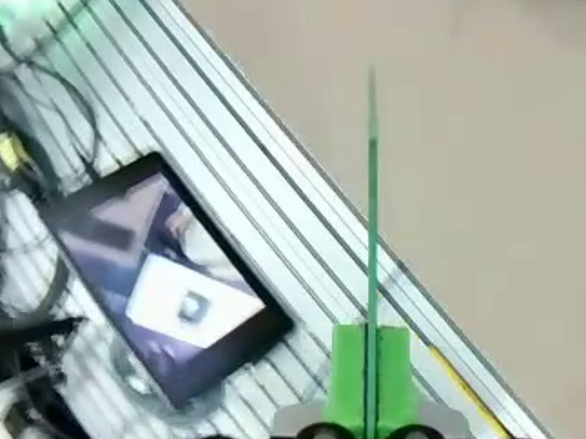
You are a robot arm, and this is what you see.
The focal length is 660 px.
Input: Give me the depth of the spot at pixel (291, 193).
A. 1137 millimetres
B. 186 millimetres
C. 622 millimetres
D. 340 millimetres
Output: C. 622 millimetres
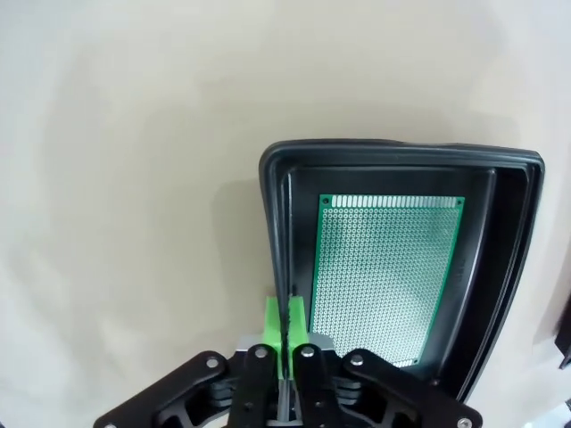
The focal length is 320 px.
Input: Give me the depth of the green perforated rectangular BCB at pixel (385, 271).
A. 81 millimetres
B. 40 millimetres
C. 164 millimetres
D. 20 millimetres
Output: C. 164 millimetres
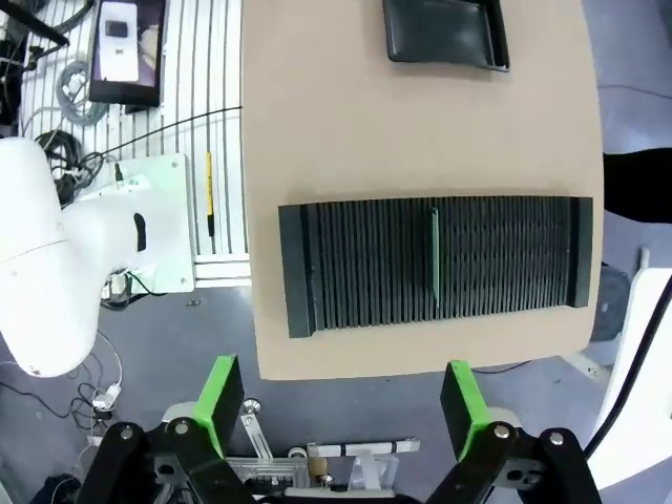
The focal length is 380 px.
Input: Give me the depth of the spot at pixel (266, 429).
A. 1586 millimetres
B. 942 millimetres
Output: A. 1586 millimetres
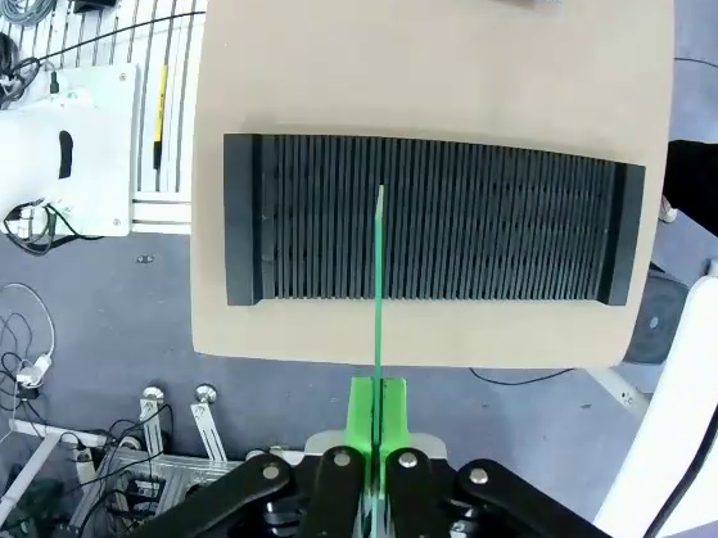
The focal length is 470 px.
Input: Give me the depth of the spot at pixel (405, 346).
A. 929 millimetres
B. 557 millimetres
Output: B. 557 millimetres
